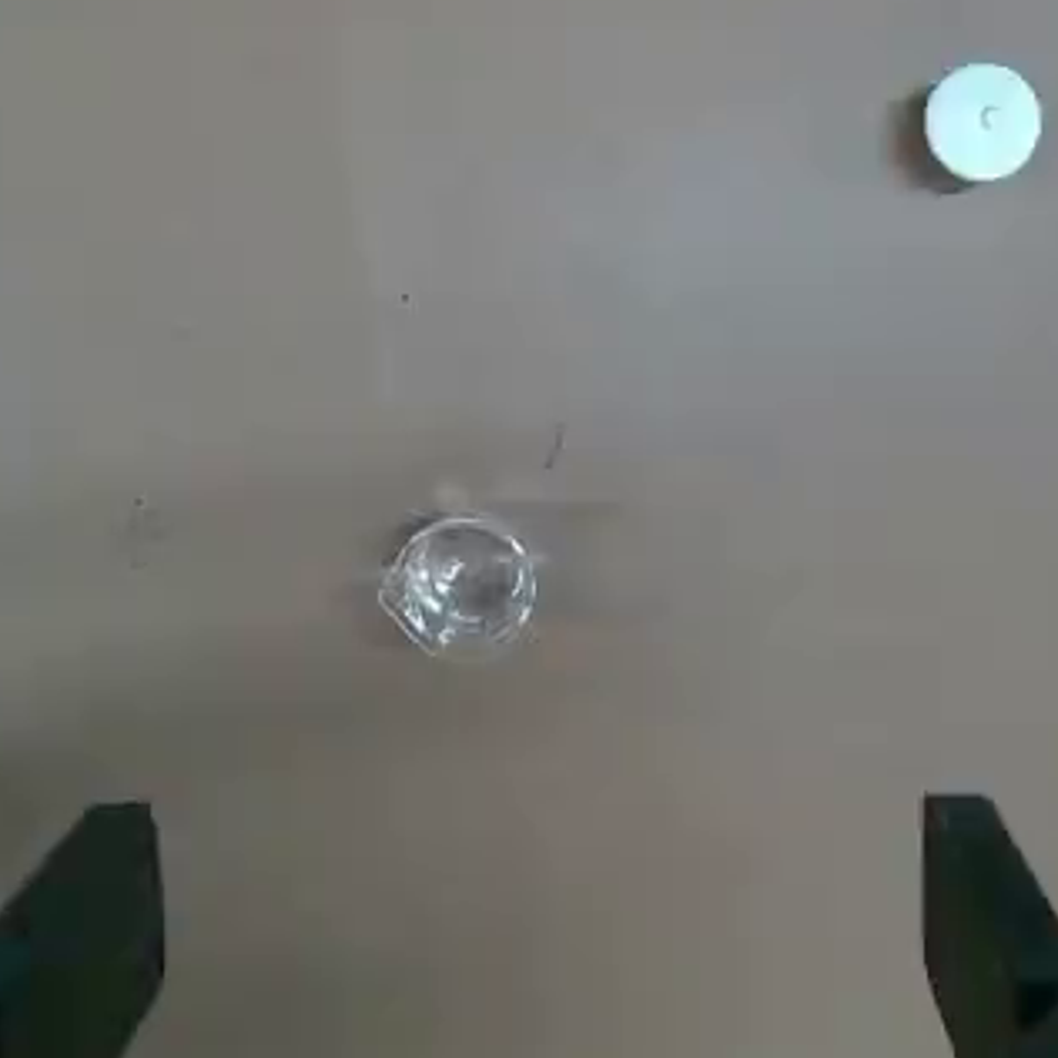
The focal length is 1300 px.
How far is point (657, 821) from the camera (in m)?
0.607
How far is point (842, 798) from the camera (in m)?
0.608
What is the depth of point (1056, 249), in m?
0.606
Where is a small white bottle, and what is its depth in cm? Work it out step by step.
Location: (986, 125)
Endpoints: (922, 123), (1042, 123)
Apparent size = 1042 - 922 = 120 px
True size ~ 5.4 cm
Distance = focal length * true size / apparent size = 1300 * 5.4 / 120 = 58.5 cm
